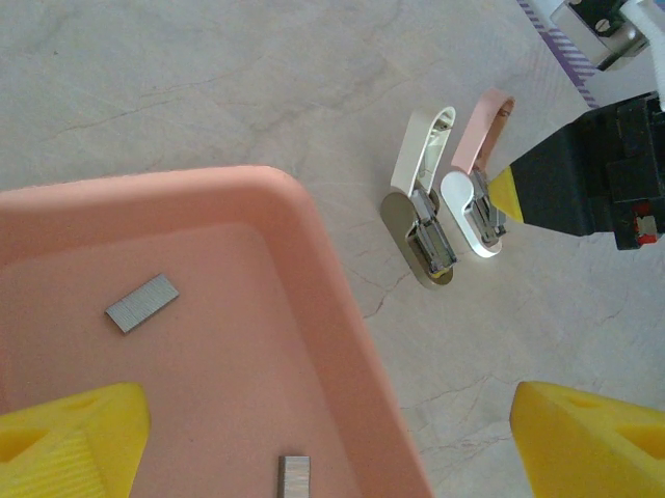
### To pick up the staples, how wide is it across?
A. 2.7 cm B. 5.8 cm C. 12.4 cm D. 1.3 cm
D

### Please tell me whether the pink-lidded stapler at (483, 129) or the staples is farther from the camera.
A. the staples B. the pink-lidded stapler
B

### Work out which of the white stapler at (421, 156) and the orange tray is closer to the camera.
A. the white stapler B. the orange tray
B

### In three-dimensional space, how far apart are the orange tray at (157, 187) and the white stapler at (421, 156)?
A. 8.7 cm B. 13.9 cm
B

